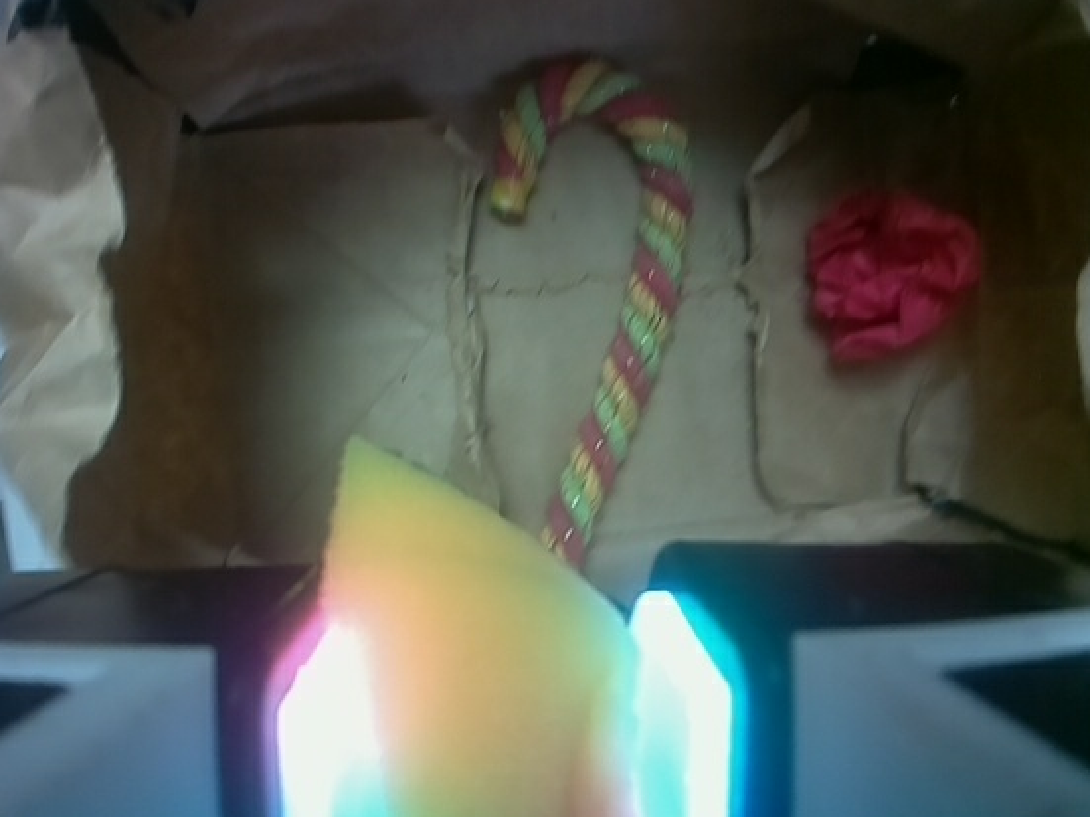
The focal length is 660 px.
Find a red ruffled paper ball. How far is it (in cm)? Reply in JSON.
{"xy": [893, 273], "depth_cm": 20.2}
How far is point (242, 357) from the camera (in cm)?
23.5
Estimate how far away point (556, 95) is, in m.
0.233
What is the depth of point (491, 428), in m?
0.235
